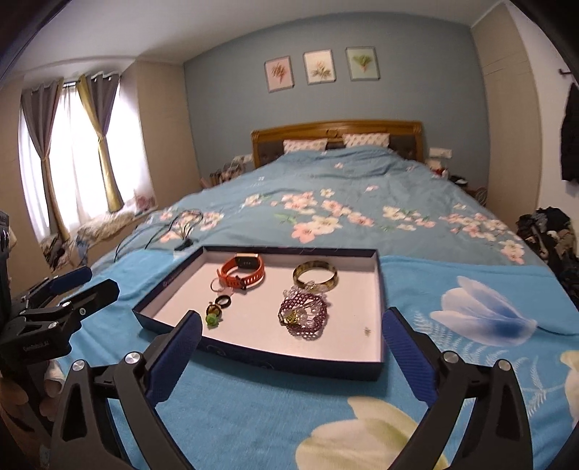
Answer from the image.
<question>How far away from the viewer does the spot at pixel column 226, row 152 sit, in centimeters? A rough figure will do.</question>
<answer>It's 251 centimeters away.</answer>
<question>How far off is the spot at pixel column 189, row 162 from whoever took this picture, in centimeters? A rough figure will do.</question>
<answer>Close to 257 centimeters.</answer>
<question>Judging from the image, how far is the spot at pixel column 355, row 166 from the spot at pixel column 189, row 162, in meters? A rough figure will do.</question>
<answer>They're about 2.16 meters apart.</answer>
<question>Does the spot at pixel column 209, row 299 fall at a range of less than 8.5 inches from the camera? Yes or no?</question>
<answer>No.</answer>
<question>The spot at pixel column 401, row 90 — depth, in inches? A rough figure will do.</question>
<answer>61 inches or so.</answer>
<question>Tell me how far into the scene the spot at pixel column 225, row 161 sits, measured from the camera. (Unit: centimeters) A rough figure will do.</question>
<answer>The camera is 258 centimeters from the spot at pixel column 225, row 161.</answer>
